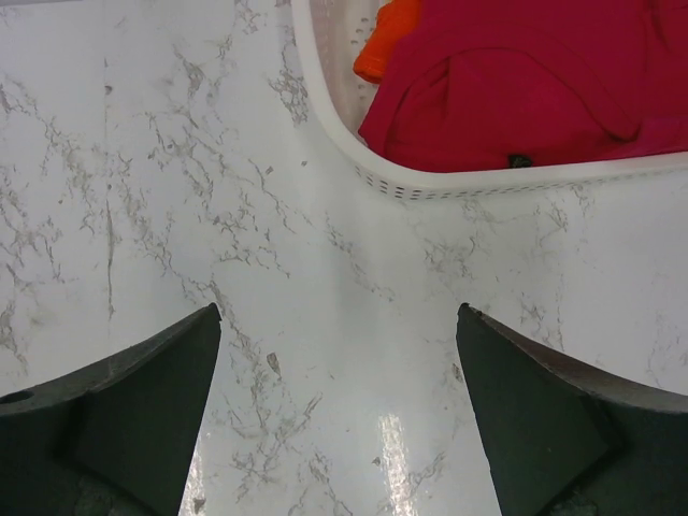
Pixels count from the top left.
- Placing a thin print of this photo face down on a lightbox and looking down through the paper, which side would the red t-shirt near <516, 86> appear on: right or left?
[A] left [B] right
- [A] left
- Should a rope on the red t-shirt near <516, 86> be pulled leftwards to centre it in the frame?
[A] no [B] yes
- [B] yes
